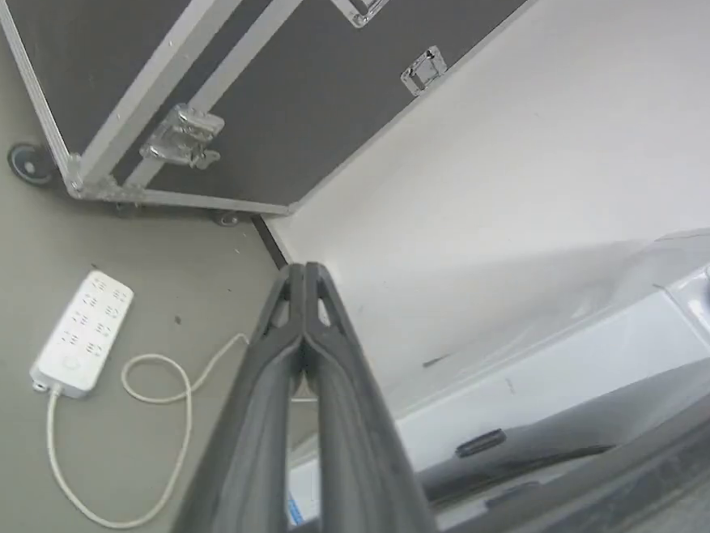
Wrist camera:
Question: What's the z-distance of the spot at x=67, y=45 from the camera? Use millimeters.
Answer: approximately 708 mm

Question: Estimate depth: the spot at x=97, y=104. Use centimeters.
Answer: approximately 67.9 cm

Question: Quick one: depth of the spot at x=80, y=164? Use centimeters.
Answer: approximately 69.9 cm

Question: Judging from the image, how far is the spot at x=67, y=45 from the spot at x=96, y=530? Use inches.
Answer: approximately 34.4 in

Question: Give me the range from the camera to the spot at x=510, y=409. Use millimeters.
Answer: approximately 552 mm

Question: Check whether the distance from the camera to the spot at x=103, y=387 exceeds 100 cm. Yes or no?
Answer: no

